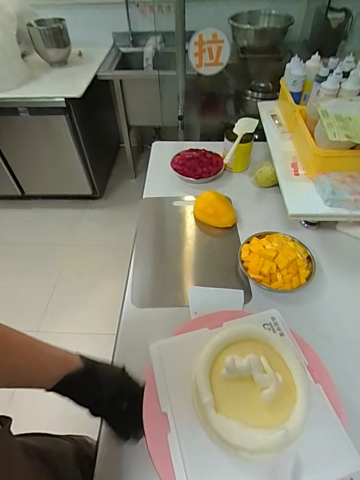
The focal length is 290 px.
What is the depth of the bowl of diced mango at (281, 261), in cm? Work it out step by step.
Edges: (239, 261), (315, 261)
Physical span ~ 19.4 cm
Apparent span = 315 - 239 = 76 px
Distance = focal length * physical span / apparent span = 290 * 19.4 / 76 = 74.0 cm
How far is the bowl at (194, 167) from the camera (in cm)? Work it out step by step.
Edges: (170, 164), (224, 167)
Physical span ~ 19.1 cm
Apparent span = sqrt((224 - 170)**2 + (167 - 164)**2) = 54 px
Distance = focal length * physical span / apparent span = 290 * 19.1 / 54 = 102.6 cm
